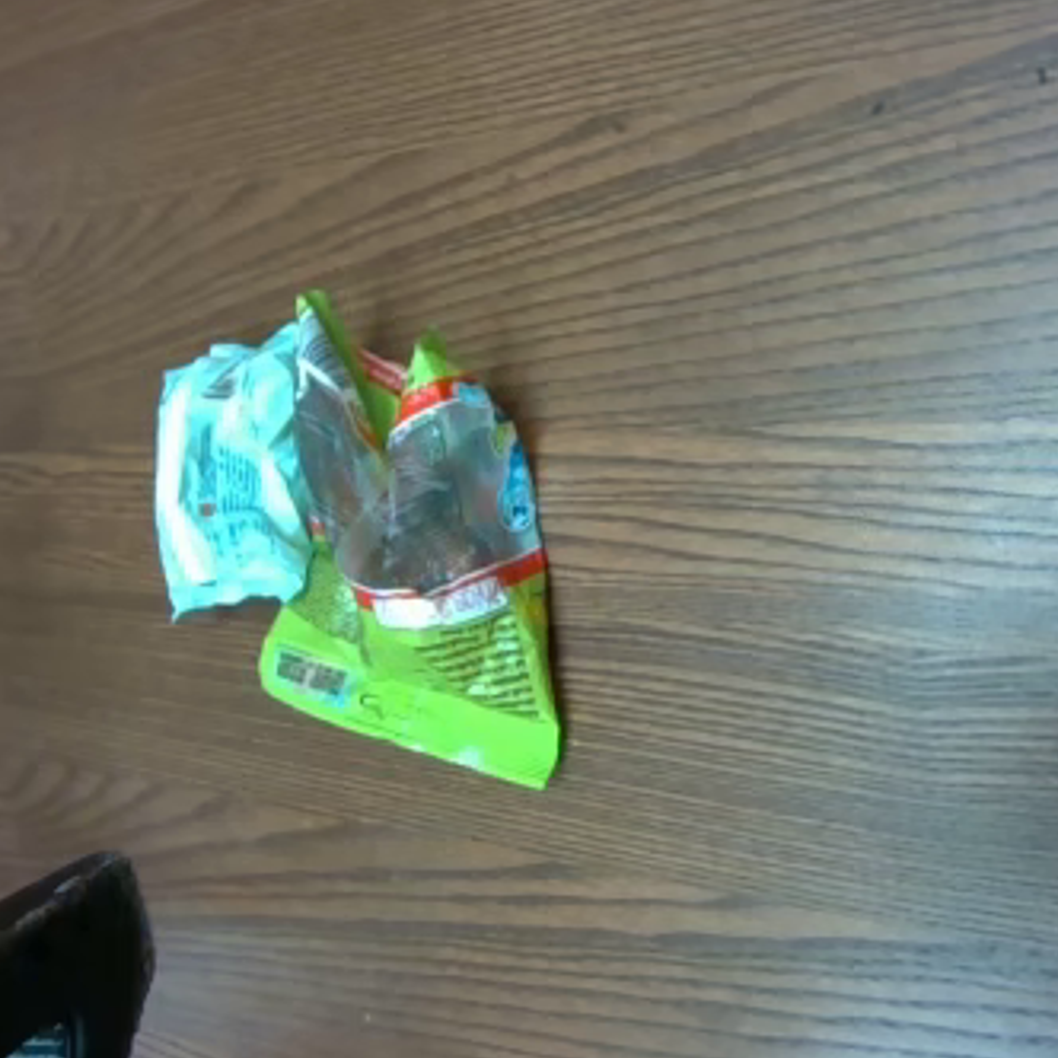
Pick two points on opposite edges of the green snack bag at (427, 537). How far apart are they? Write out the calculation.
Physical span ~ 15.3 cm
Edge pixels: (405, 743), (447, 363)
Apparent span = sqrt((447 - 405)**2 + (743 - 363)**2) = 382 px
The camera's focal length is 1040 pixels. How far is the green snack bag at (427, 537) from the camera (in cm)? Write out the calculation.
Distance from the camera = focal length * physical span / apparent span = 1040 * 15.3 / 382 = 41.7 cm
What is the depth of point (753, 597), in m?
0.363
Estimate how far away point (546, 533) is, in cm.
40.2
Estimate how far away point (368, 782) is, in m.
0.440
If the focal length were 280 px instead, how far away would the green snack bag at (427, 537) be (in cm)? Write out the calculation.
Distance from the camera = focal length * physical span / apparent span = 280 * 15.3 / 382 = 11.2 cm
